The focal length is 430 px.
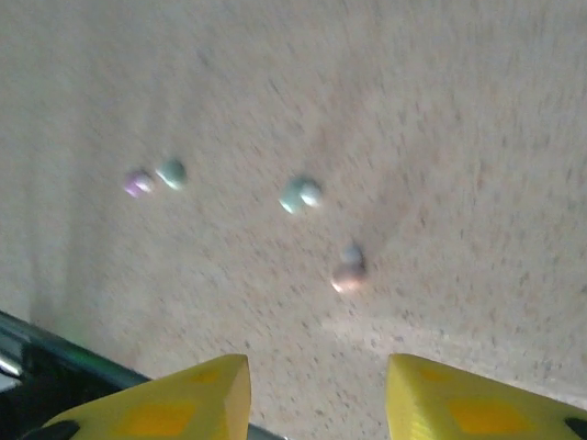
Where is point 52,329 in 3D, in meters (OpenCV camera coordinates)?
(-0.282, 0.128, 0.511)

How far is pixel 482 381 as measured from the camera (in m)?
0.074

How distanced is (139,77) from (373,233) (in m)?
0.252

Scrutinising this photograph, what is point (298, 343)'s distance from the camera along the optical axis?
0.986ft

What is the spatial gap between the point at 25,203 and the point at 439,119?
495mm

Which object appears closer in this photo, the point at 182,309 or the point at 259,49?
the point at 259,49

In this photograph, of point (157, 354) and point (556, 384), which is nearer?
point (556, 384)

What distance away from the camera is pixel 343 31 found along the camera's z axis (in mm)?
258

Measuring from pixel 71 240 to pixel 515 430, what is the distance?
1.595ft

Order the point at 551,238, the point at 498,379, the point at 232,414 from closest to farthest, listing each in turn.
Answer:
1. the point at 232,414
2. the point at 551,238
3. the point at 498,379

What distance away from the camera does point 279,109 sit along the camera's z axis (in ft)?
0.955

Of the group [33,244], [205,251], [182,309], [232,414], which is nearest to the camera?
[232,414]

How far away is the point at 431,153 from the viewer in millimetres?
234

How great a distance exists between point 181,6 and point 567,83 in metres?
0.279

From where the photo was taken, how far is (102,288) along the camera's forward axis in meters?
0.439

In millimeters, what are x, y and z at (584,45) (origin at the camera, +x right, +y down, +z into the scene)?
(133, -80, 188)

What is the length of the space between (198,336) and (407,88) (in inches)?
10.03

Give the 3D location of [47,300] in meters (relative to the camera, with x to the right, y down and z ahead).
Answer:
(-0.286, 0.093, 0.510)

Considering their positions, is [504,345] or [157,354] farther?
[157,354]

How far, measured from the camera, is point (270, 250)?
0.307m

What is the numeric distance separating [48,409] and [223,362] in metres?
0.455

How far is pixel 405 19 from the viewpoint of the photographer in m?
0.235

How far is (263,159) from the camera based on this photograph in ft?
0.994
